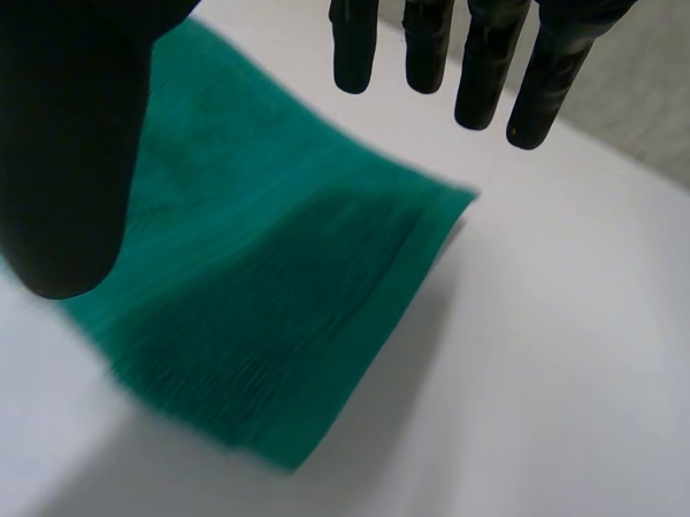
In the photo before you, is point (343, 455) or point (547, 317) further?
point (547, 317)

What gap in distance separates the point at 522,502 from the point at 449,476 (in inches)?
1.30

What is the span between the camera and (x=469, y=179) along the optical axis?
378 mm

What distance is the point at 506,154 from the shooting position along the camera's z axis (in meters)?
0.45

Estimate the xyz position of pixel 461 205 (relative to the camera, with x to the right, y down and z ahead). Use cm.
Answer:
(8.2, -3.8, 31.9)

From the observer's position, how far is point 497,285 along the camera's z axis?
27.8 cm

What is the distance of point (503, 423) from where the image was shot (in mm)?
209

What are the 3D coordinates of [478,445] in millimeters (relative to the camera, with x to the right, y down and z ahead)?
(57, 80, 195)

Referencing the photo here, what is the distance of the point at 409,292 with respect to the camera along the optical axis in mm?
248

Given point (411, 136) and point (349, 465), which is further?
point (411, 136)

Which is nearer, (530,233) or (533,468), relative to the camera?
(533,468)

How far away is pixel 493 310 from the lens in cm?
26.0

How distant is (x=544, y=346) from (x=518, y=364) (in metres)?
0.03

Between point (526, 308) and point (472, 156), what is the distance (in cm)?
18.6

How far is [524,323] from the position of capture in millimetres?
264

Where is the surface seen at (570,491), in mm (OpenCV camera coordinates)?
(97, 100, 197)

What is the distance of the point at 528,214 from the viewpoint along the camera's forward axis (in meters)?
0.37

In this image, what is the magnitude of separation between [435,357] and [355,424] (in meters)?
0.06

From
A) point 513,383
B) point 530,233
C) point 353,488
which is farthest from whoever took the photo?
point 530,233

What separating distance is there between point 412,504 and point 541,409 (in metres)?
0.09

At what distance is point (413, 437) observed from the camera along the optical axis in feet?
0.61

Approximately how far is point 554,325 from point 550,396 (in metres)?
0.06

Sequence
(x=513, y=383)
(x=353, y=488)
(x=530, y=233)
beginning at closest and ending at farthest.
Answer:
(x=353, y=488) → (x=513, y=383) → (x=530, y=233)
